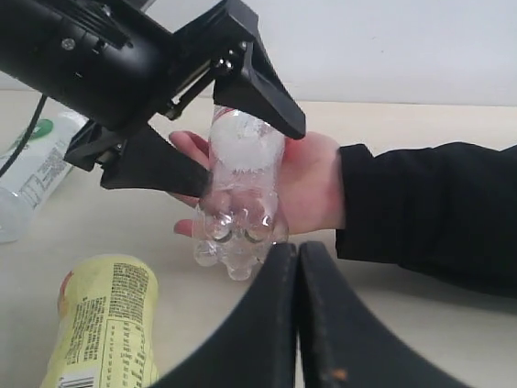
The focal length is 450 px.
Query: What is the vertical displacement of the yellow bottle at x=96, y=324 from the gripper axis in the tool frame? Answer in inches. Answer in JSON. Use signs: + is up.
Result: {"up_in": -4.5}
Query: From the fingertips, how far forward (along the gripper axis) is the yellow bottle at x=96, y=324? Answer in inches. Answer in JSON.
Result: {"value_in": 4.5}
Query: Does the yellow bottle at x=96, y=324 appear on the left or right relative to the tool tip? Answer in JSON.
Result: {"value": "left"}
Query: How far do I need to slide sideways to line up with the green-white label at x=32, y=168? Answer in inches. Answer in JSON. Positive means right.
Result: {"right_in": -9.5}
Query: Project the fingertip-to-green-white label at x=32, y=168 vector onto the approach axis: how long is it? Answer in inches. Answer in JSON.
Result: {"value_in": 11.7}
